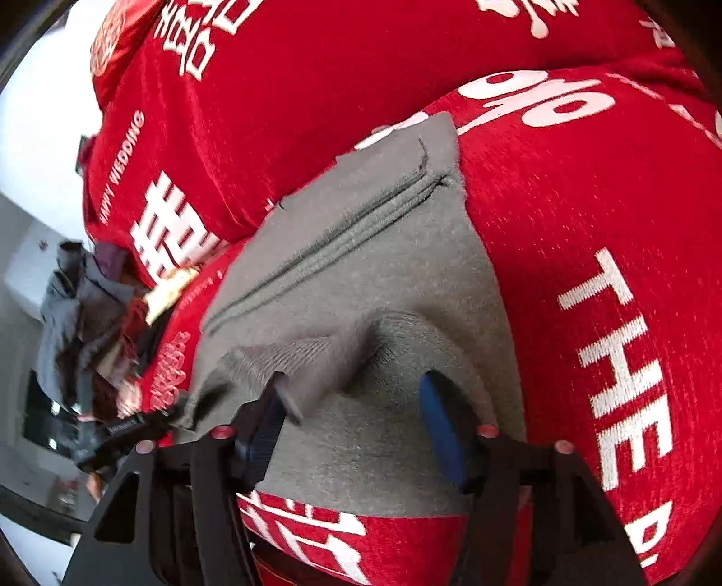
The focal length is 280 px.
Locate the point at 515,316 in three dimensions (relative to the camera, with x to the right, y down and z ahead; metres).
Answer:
(0.079, 0.003, 0.119)

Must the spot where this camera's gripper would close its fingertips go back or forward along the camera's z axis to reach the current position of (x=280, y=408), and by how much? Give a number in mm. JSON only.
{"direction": "back", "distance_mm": 22}

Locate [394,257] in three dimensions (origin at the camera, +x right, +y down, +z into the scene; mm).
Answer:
(28, -35, 186)

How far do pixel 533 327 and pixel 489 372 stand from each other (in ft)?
0.10

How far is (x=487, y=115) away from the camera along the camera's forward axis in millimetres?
217

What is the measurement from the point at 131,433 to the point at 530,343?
427 mm

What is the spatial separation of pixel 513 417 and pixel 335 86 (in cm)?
40.6

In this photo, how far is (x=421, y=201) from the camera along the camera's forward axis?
0.624ft

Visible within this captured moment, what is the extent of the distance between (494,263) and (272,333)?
0.629 ft

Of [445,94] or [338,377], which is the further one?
[445,94]

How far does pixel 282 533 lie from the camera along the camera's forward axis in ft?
0.52

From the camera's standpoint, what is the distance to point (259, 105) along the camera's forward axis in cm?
32.0

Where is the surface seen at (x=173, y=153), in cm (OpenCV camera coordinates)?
(-38.4, -33.4, 43.8)

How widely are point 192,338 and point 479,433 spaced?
526mm

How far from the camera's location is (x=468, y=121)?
231mm

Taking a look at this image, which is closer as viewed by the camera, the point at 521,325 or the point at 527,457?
the point at 527,457

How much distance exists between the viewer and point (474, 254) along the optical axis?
0.14 metres

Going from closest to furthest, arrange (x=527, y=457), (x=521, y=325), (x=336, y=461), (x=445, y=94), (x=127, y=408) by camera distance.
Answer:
(x=527, y=457)
(x=521, y=325)
(x=336, y=461)
(x=445, y=94)
(x=127, y=408)

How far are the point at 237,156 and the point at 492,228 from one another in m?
0.44

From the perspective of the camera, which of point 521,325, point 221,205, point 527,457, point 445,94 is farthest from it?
point 221,205

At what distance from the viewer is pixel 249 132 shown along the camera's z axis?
360 mm

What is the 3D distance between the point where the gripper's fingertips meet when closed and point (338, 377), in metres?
0.01

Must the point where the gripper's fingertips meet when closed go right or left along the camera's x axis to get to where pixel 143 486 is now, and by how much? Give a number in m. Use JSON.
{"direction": "left", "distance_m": 0.059}

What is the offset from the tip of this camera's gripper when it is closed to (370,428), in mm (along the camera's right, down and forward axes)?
(8, 24, 5)

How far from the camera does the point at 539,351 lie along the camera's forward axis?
10.4 centimetres

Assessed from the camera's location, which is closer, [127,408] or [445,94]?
[445,94]

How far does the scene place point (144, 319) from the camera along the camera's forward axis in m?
0.68
